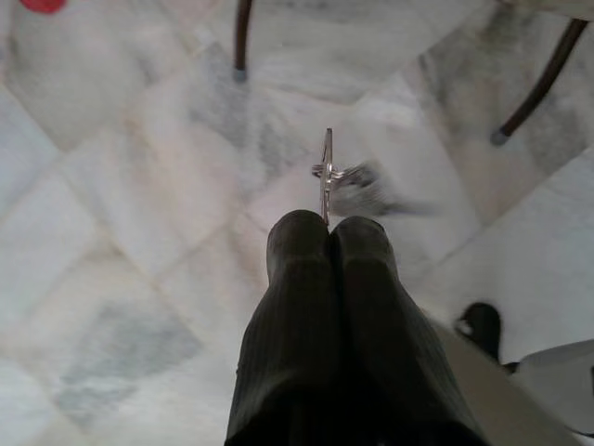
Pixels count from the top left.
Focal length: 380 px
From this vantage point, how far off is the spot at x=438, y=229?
It's 64.7 cm away.
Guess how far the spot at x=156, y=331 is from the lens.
Close to 62.3 cm.
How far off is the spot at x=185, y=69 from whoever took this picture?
Around 64.8 cm.
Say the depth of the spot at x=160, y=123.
Looks like 64.2 cm.
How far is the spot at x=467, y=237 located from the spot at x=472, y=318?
Roughly 13.7 cm in a straight line.
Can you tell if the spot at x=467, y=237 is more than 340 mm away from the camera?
Yes
